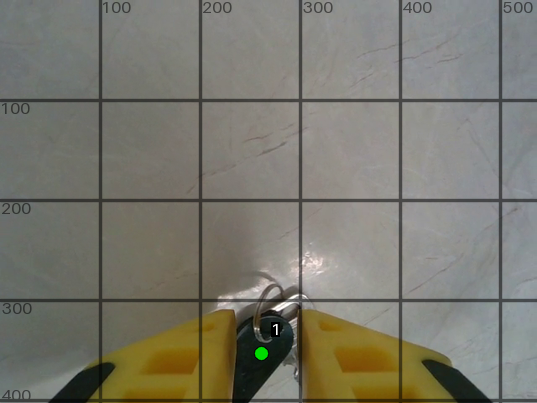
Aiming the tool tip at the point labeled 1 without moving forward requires 2 mm left and 19 mm down.
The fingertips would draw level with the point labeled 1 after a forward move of 7 mm.
